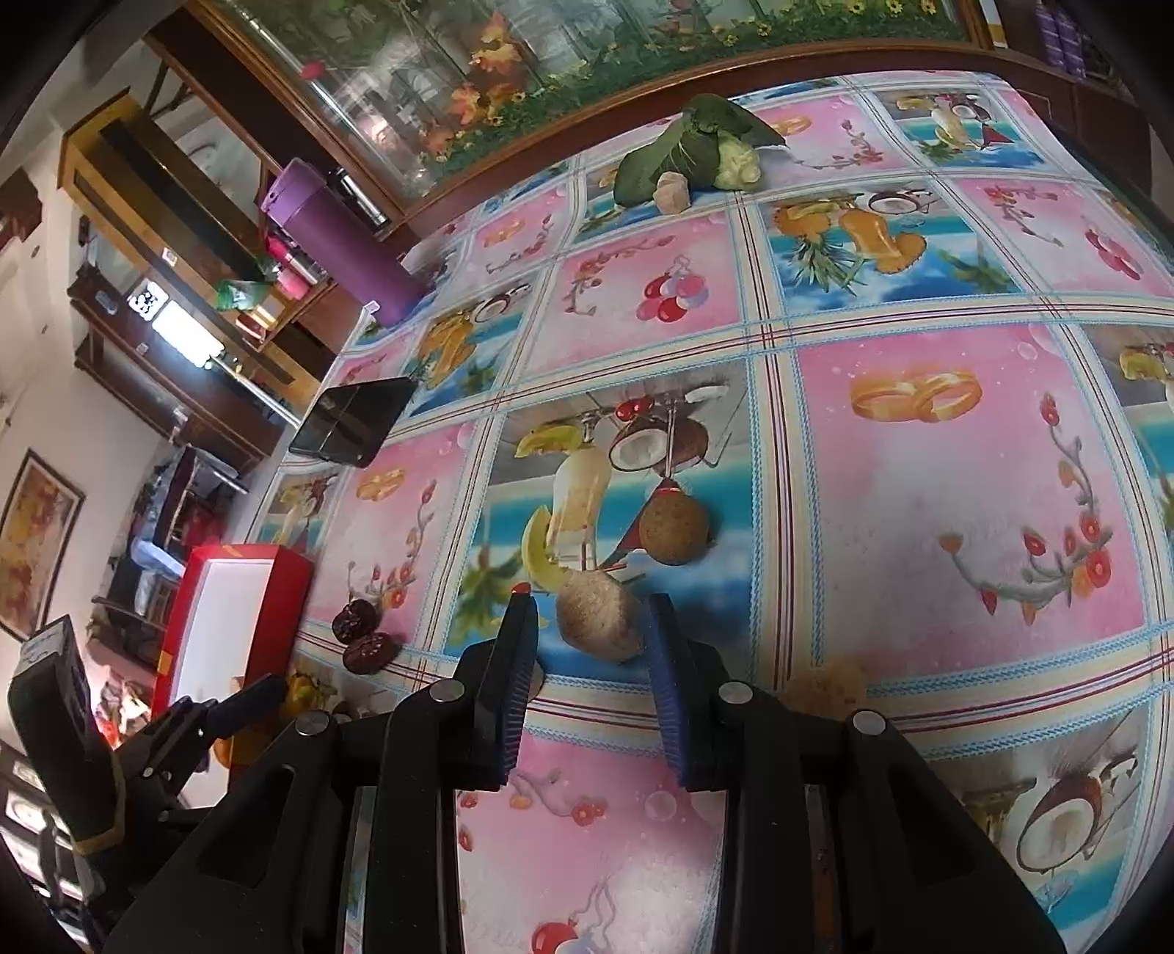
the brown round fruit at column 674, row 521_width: 2.2 cm.
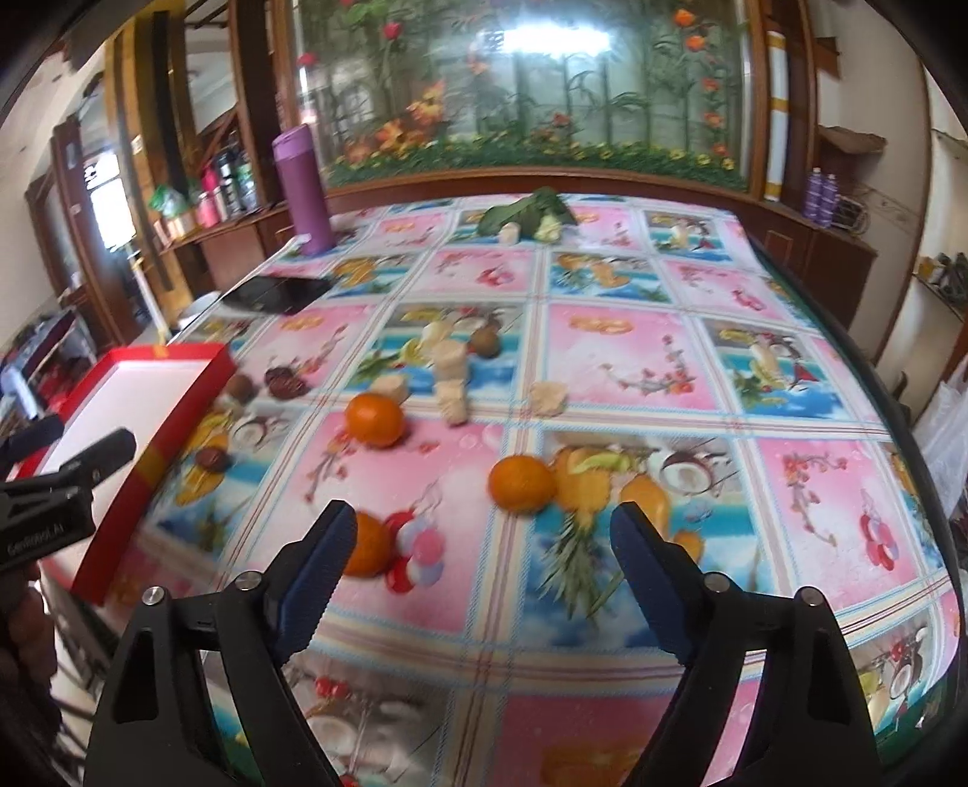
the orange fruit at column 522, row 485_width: 3.2 cm.
